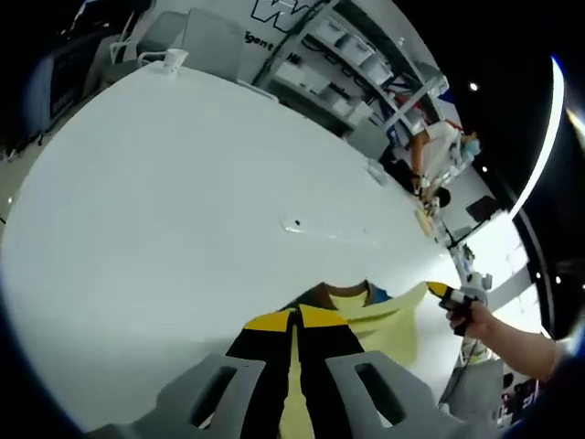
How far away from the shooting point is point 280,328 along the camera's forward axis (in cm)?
8.0

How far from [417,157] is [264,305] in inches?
56.27

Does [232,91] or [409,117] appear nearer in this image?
[232,91]

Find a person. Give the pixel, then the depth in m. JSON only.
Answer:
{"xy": [437, 151], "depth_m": 1.113}

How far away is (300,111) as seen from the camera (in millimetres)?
2253

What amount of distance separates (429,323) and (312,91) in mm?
2222

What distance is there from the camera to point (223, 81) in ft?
1.73

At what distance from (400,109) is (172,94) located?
237.7cm

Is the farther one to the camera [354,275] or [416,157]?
[416,157]

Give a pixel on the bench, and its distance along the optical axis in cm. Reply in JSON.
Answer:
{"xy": [164, 201], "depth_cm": 20.1}

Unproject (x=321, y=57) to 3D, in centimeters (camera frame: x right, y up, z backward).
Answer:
(30.2, 195.3, -172.3)

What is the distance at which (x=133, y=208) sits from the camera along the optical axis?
16.7cm

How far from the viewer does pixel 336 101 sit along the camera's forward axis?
1.85 meters

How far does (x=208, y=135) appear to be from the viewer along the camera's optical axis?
31.9 cm

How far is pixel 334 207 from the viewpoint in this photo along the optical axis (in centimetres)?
43.9

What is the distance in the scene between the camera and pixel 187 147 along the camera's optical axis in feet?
0.89

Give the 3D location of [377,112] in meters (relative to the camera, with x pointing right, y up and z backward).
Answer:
(1.236, 1.638, -2.459)

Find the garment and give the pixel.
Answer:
(384, 315)

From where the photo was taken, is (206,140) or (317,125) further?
(317,125)

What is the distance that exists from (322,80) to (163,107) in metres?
2.00
